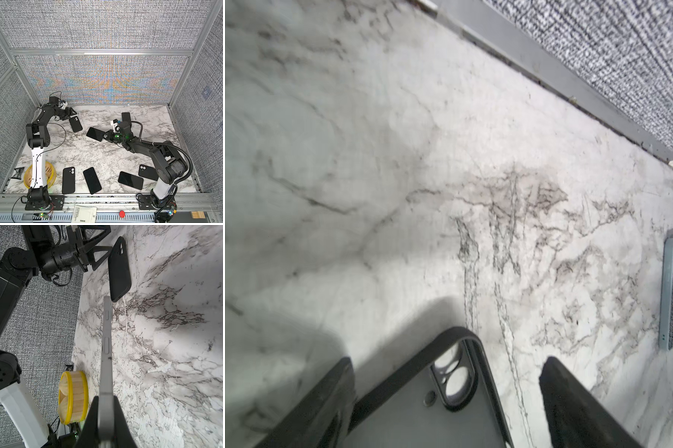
Input: Is the case at pixel (426,423) less than 20 mm from where the fingers end? Return a boolean.
Output: False
